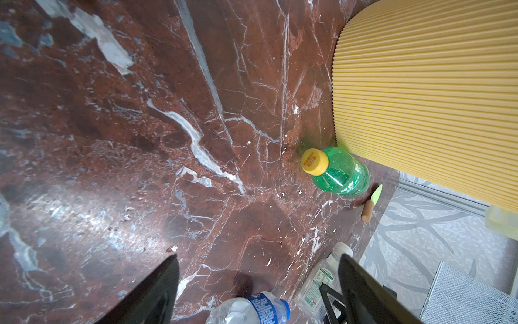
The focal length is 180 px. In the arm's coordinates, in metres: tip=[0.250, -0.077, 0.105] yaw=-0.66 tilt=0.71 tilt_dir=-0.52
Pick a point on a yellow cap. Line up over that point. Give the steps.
Yellow cap: pixel (315, 161)
Spot straight below the gripper: (184, 190)
Gap right in the image ≈ 0.141 m
Gap up in the image ≈ 0.002 m
Image right, in the arm's axes = (cos(yaw), sin(yaw)) = (cos(-0.66), sin(-0.66)) = (0.790, -0.613)
Image up, in the arm's axes = (-sin(yaw), cos(yaw)) = (0.613, 0.790)
Move = gap right × image right + gap up × image up = 0.141 × (0.790, -0.613) + 0.002 × (0.613, 0.790) = (0.113, -0.085) m
New position = tip + move = (0.250, -0.077) + (0.113, -0.085) = (0.363, -0.162) m
Length of the move = √(0.113² + (-0.085)²) = 0.141 m
Lined up already (within 0.02 m)? 0.141 ≥ 0.02, so no
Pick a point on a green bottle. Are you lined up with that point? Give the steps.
Green bottle: pixel (338, 173)
Spot straight below the gripper: (184, 190)
Gap right in the image ≈ 0.174 m
Gap up in the image ≈ -0.017 m (measured in the arm's xy plane; from this camera angle, the point appears above the landing spot)
Image right, in the arm's axes = (cos(yaw), sin(yaw)) = (cos(-0.66), sin(-0.66)) = (0.790, -0.613)
Image up, in the arm's axes = (-sin(yaw), cos(yaw)) = (0.613, 0.790)
Move = gap right × image right + gap up × image up = 0.174 × (0.790, -0.613) + (-0.017) × (0.613, 0.790) = (0.127, -0.120) m
New position = tip + move = (0.250, -0.077) + (0.127, -0.120) = (0.377, -0.197) m
Length of the move = √(0.127² + (-0.120)²) = 0.175 m
Lined up (within 0.02 m)? 0.175 ≥ 0.02, so no
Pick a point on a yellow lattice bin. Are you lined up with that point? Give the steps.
Yellow lattice bin: pixel (425, 63)
Spot straight below the gripper: (184, 190)
Gap right in the image ≈ 0.207 m
Gap up in the image ≈ 0.101 m
Image right, in the arm's axes = (cos(yaw), sin(yaw)) = (cos(-0.66), sin(-0.66)) = (0.790, -0.613)
Image up, in the arm's axes = (-sin(yaw), cos(yaw)) = (0.613, 0.790)
Move = gap right × image right + gap up × image up = 0.207 × (0.790, -0.613) + 0.101 × (0.613, 0.790) = (0.225, -0.047) m
New position = tip + move = (0.250, -0.077) + (0.225, -0.047) = (0.475, -0.124) m
Length of the move = √(0.225² + (-0.047)²) = 0.230 m
Lined up (within 0.02 m)? 0.230 ≥ 0.02, so no
